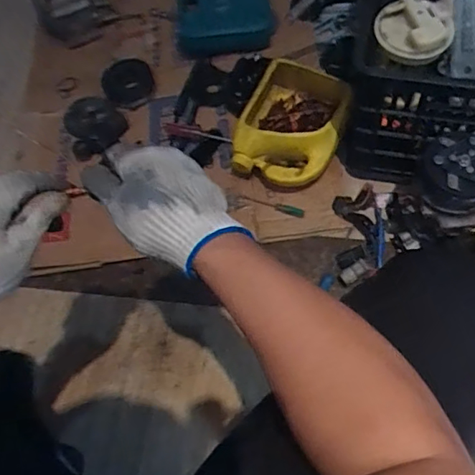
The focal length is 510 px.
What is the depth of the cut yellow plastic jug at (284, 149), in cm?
92.3
